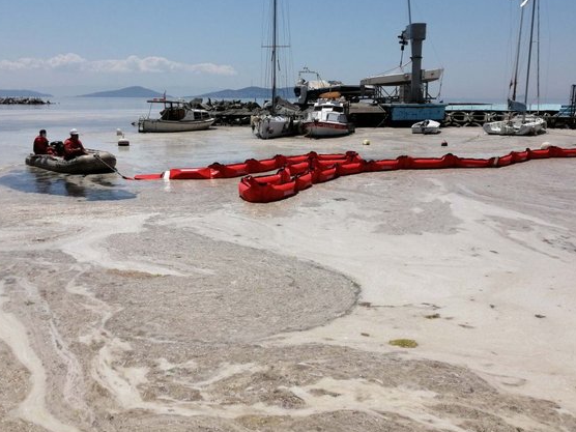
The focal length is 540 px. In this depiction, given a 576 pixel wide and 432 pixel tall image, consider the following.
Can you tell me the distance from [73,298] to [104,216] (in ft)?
18.4

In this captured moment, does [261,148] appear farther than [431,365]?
Yes

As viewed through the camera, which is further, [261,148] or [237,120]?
[237,120]

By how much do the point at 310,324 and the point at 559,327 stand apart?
2839 mm

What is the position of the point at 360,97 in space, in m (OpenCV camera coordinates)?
(7.29, -11.96, 54.46)

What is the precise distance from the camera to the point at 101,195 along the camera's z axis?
15261 millimetres

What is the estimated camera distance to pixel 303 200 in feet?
47.0

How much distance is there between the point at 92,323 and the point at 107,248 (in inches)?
140

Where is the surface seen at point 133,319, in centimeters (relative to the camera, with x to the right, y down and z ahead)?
(-184, 123, 637)

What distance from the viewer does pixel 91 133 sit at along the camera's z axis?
150ft

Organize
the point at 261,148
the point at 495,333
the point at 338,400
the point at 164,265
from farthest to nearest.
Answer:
the point at 261,148 → the point at 164,265 → the point at 495,333 → the point at 338,400

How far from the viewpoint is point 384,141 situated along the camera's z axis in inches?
1392

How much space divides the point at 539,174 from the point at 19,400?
19.2 meters

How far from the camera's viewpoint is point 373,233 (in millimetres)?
10764

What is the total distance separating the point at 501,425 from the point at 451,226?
7564 mm

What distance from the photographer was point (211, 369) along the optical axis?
16.8 feet

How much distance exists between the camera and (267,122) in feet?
119

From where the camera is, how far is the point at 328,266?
336 inches

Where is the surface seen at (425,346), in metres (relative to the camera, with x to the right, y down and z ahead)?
(1.44, 1.37, 5.63)

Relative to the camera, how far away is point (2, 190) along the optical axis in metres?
16.1

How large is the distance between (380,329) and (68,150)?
1577 centimetres

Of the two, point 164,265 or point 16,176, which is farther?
point 16,176

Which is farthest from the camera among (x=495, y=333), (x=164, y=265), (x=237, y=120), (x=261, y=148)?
(x=237, y=120)
